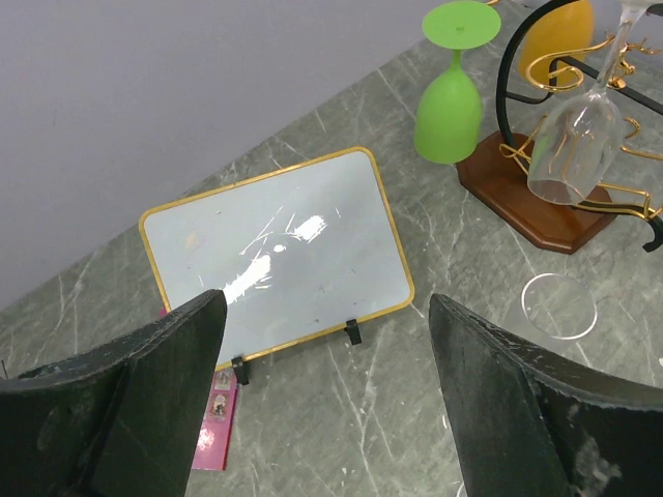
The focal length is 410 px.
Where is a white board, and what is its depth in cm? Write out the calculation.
Pixel: (297, 243)
Edges: (162, 296), (394, 224)
Size in the image = sqrt((394 - 162)^2 + (296 - 224)^2) = 243 px
Actual size ≈ 29.7 cm
Distance = focal length * actual size / size in the image = 410 * 29.7 / 243 = 50.1 cm
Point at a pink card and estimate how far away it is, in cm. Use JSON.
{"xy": [212, 445], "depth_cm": 48.1}
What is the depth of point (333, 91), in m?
0.740
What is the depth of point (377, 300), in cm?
51.2
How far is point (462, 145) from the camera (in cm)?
49.7
